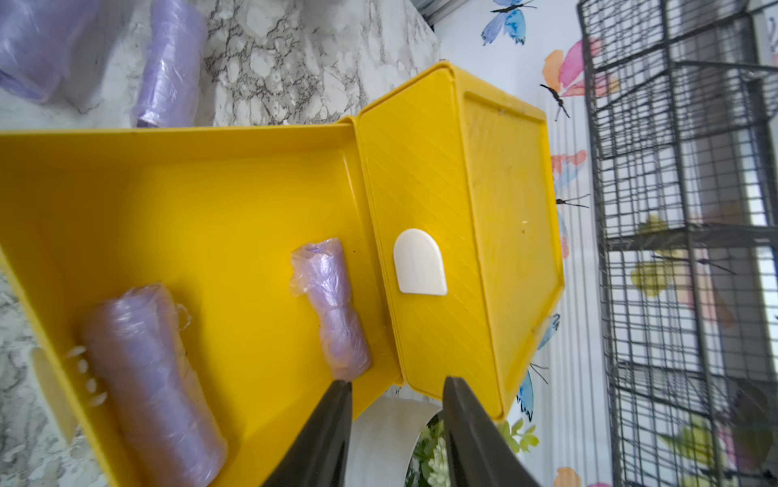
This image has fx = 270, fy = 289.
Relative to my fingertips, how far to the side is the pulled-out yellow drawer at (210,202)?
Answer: Roughly 11.9 cm to the left.
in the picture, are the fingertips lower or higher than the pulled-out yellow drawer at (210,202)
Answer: The fingertips are lower in the picture.
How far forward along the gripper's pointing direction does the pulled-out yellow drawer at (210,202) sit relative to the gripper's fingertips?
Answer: 10.5 cm along the approach axis.
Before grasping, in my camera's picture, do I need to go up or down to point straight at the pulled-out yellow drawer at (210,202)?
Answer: It has to go up to point at the pulled-out yellow drawer at (210,202).
